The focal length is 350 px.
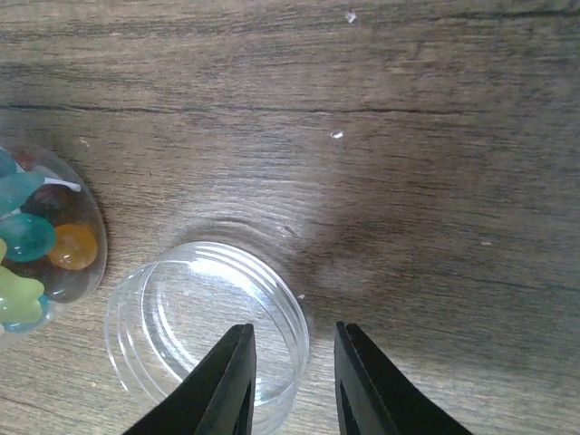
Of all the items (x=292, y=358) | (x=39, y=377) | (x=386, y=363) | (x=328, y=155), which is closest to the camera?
(x=386, y=363)

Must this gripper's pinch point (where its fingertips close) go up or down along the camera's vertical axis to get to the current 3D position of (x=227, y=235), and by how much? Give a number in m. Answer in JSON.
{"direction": "up", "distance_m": 0.029}

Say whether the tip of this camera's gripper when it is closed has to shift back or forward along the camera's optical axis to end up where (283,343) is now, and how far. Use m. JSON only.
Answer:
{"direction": "forward", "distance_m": 0.018}

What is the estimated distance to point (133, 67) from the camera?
103mm

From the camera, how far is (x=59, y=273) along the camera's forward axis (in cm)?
11.1

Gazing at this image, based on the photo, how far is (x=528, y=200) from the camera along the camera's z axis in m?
0.082

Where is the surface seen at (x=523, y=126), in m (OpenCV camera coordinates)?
(0.053, -0.020, 0.079)

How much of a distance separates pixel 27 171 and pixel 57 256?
0.028m

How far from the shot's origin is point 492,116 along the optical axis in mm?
80

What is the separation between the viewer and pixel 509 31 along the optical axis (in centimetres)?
7.5

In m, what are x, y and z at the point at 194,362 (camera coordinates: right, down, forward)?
(-0.034, 0.053, 0.127)

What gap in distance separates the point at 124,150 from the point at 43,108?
3.3 cm

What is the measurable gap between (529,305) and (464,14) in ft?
0.234

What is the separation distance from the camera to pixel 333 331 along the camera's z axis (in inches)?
4.22

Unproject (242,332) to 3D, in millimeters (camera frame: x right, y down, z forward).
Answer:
(-11, 28, 86)

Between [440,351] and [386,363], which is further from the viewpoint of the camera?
[440,351]

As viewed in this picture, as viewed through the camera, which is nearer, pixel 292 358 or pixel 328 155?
pixel 328 155

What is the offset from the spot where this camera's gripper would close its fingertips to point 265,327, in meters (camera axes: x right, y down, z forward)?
(-0.009, 0.001, 0.018)

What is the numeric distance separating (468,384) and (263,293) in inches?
2.53

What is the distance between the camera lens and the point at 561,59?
0.074 m

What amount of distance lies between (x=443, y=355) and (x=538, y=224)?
0.143 feet

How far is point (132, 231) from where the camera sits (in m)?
0.119

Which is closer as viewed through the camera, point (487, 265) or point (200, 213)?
point (487, 265)

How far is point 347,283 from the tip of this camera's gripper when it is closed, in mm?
23

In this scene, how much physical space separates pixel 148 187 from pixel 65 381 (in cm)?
10.4

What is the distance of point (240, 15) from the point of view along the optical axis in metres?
0.090

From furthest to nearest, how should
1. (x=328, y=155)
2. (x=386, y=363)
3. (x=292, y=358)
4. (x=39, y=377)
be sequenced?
(x=39, y=377) > (x=292, y=358) > (x=328, y=155) > (x=386, y=363)
